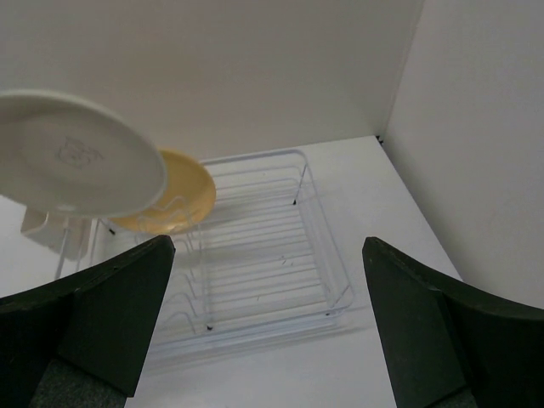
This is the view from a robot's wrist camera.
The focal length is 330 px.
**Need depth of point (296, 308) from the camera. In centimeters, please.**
Looks like 54 cm.

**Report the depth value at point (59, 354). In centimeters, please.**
8 cm from the camera.

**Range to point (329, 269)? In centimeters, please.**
Somewhere near 59 cm.

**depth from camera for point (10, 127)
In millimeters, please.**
The depth is 324 mm.

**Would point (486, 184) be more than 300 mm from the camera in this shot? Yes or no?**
yes

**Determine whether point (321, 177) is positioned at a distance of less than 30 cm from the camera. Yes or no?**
no

